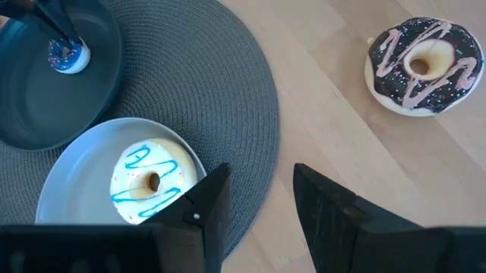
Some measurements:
The fingertips will meet the chocolate donut located at (429, 40) after a gripper-frame move of 14.0 cm right, 5.9 cm up and 11.6 cm forward.
The in-plane displacement between the gripper axis and the light grey plate located at (74, 201) amounts to 20.0 cm left and 10.9 cm down.
The axial distance from the jaws to the light grey plate located at (74, 201) is 13.6 cm.
The separation between the fingertips and the white donut located at (154, 177) measures 16.3 cm.
